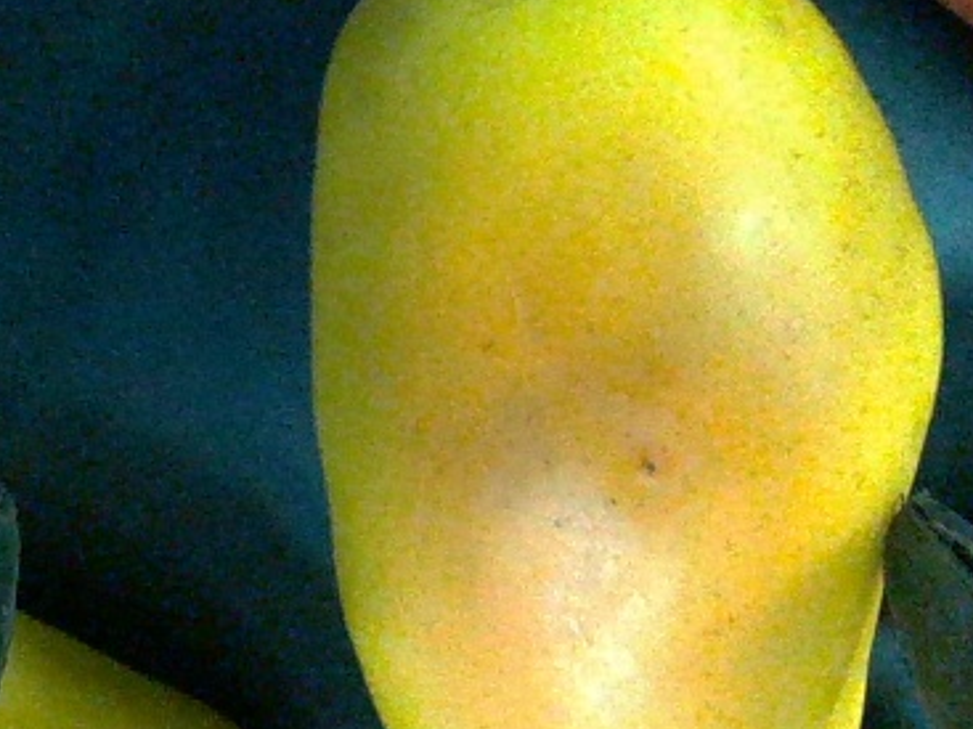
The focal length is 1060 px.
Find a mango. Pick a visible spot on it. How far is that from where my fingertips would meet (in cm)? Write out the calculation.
Where the fingertips would meet: pixel (446, 531), depth ≈ 10.0 cm
Mango: pixel (624, 282), depth ≈ 8.8 cm
Forward = object depth - fingertip depth = 8.8 - 10.0 = -1.2 cm
Right of the fingertips ≈ 1.4 cm
Down from the fingertips ≈ -2.3 cm
Straight-line distance = sqrt(forward^2 + right^2 + down^2) = sqrt((-1.2)^2 + 1.4^2 + (-2.3)^2) = 2.9 cm
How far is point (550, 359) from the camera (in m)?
0.089
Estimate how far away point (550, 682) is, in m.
0.096
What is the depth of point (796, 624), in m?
0.095
